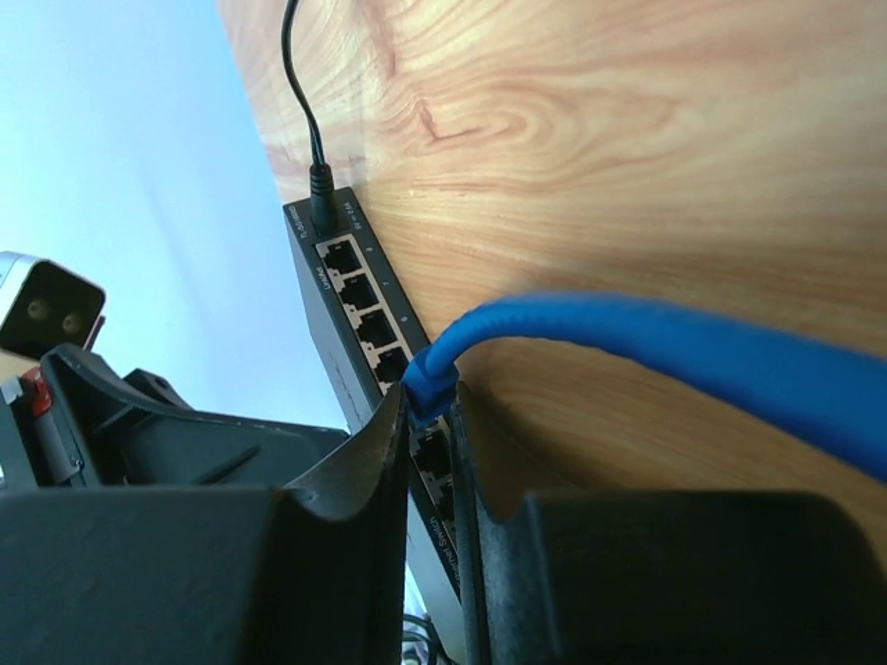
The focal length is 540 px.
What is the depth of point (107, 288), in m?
0.439
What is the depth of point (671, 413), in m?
0.071
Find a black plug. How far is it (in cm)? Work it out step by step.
Location: (325, 215)
Endpoints: (318, 163), (327, 236)
Apparent span = sqrt((327 - 318)**2 + (236 - 163)**2) = 74 px
Actual span ~ 2.4 cm
Depth = focal length * actual span / apparent span = 540 * 2.4 / 74 = 17.5 cm
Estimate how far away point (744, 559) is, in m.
0.032
